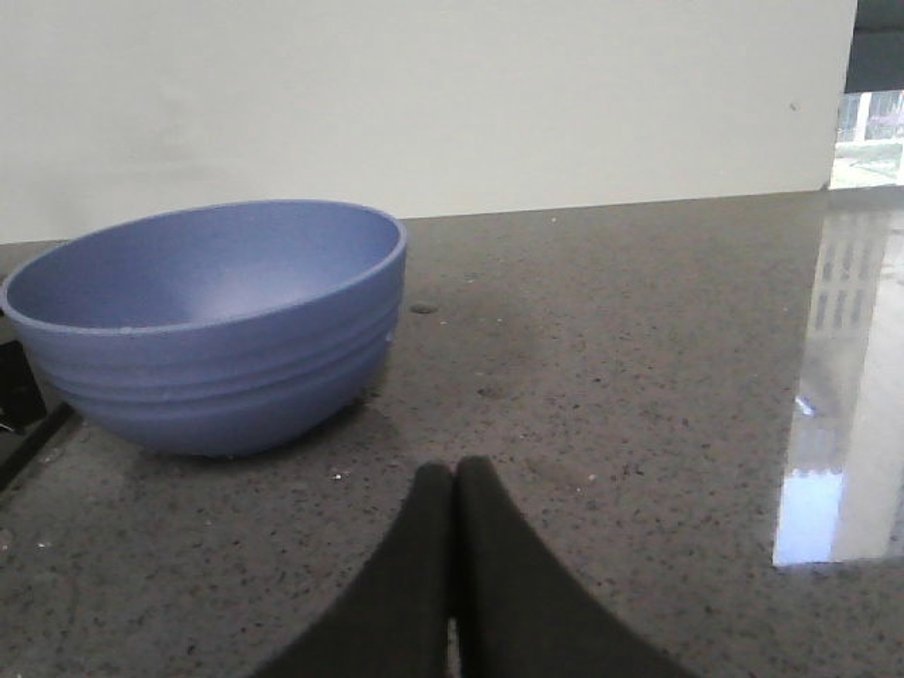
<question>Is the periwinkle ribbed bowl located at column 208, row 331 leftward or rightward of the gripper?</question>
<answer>left</answer>
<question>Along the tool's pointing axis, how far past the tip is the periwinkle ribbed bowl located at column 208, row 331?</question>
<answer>approx. 9.4 centimeters</answer>
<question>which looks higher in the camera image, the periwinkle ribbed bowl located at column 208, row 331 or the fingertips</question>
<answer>the periwinkle ribbed bowl located at column 208, row 331</answer>
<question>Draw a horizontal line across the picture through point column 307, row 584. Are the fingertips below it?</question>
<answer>no</answer>
